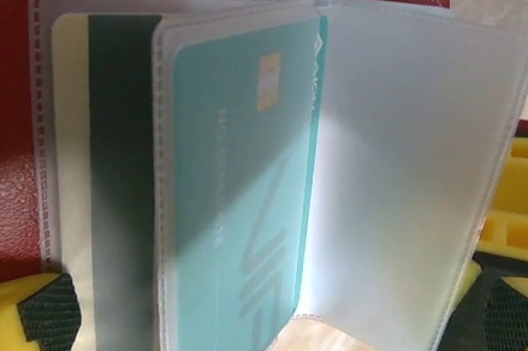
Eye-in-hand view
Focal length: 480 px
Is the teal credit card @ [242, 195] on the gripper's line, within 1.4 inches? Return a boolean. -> True
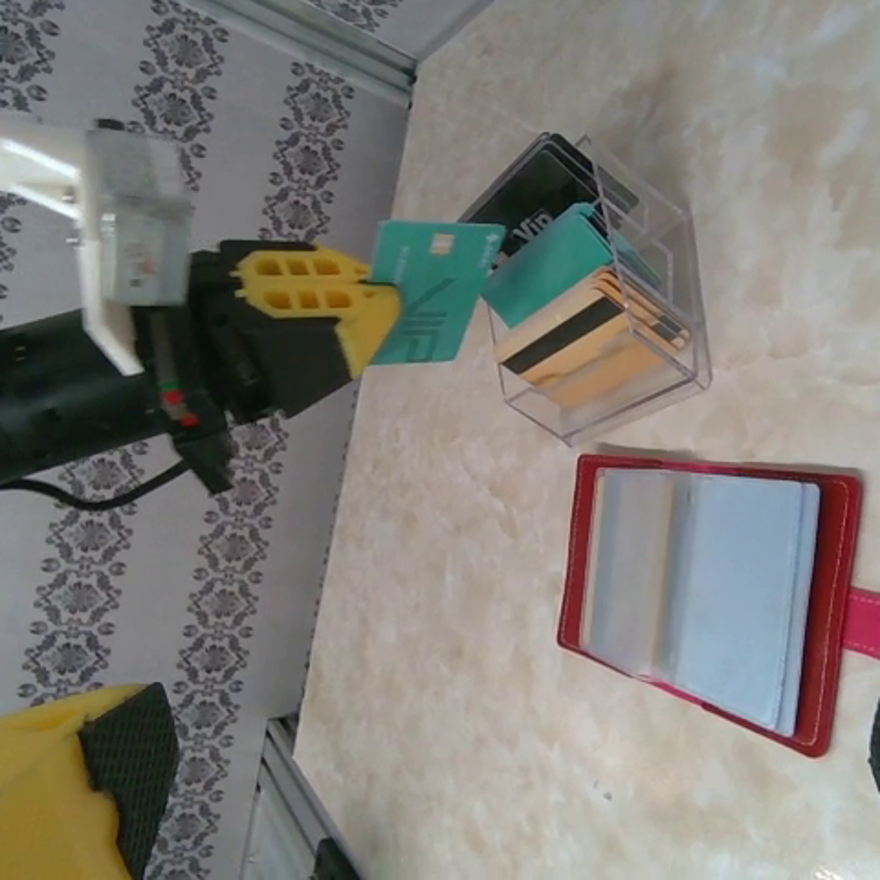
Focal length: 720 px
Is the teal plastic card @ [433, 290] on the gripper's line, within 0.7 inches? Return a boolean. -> False
